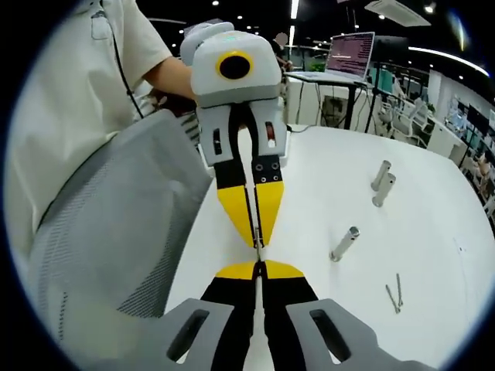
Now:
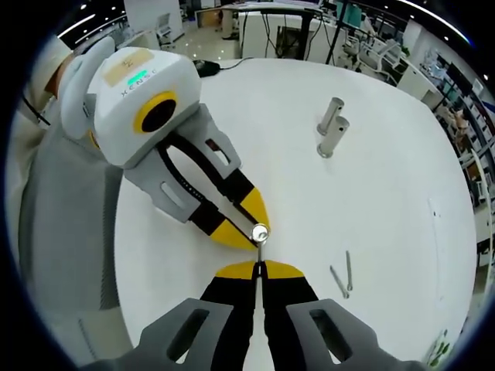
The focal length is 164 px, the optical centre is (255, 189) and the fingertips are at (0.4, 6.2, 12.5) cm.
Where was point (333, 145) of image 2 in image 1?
[384, 196]
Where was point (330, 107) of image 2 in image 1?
[381, 168]
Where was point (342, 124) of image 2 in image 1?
[391, 178]
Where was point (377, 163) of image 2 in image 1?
[414, 211]
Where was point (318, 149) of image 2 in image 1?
[372, 200]
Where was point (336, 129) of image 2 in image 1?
[387, 183]
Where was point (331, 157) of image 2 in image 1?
[383, 205]
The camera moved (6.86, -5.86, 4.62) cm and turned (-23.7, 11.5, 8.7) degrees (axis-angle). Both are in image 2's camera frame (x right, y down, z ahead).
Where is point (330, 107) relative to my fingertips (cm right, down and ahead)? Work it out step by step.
In image 1: (381, 168)
Lens distortion: too large to triangulate
Depth by eye: about 19.5 cm
Right of the camera: about 10.7 cm
Down from the camera: about -11.6 cm
From the fingertips = (right, down, depth) - fingertips = (10.7, -11.6, 19.5) - (0.4, 6.2, 12.5) = (10.3, -17.8, 7.0) cm
Between the fingers? no
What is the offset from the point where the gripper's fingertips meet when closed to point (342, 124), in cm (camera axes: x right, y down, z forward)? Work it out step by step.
In image 1: (391, 178)
Lens distortion: significant, but it mostly cancels in the depth
Without the rotation = (391, 178) rotated by (23.7, -11.5, -8.7) degrees = (349, 91)
Shift in y = 91 - 124 = -33 px
Pixels from centre = 91 - 189 = -98 px
Depth = (focal length * move down - pixels from centre * move ahead) / shift = (164 * (-5.86) - (-98) * 4.62) / (-33) = (-961.04 - (-452.76)) / (-33) = -508.28 / (-33) = 15.4 cm
Right of the camera: about 9.6 cm
Down from the camera: about -7.1 cm
From the fingertips = (right, down, depth) - fingertips = (9.6, -7.1, 15.4) - (0.4, 6.2, 12.5) = (9.2, -13.3, 2.9) cm
Between the fingers? no
